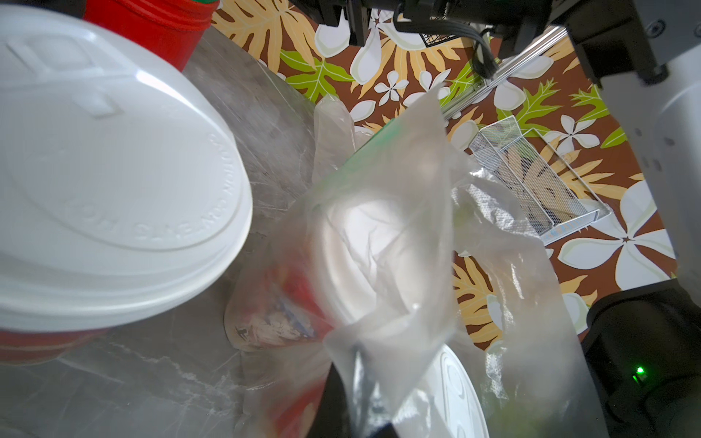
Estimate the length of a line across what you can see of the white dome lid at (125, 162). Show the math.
True size ≈ 8.3 cm
Edges: (125, 39), (125, 322)
Apparent size = 322 - 39 = 283 px
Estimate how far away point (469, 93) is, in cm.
75.7
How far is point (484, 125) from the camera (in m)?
0.734
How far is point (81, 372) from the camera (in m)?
0.161
